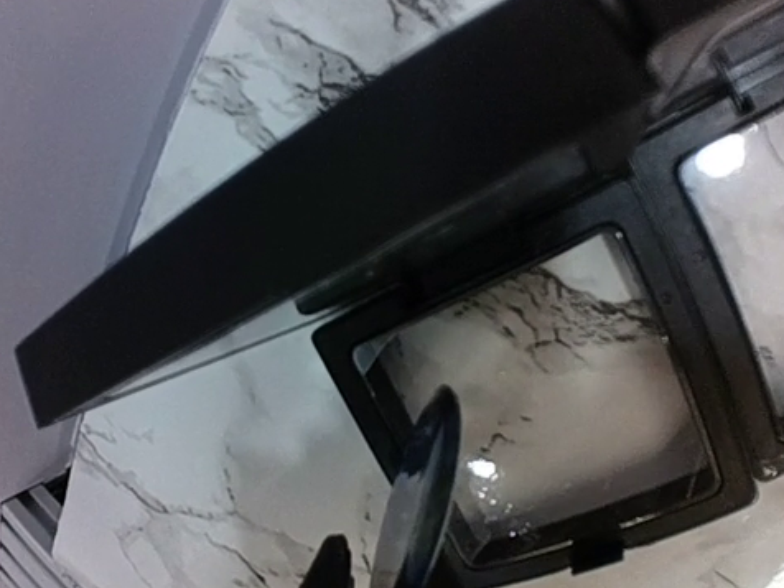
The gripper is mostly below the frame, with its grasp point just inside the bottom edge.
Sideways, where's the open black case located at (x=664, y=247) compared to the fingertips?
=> Best guess: 4.8 centimeters to the right.
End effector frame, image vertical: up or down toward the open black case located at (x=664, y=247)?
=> That's a move up.
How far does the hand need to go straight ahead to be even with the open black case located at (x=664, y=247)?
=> About 1.9 centimeters.
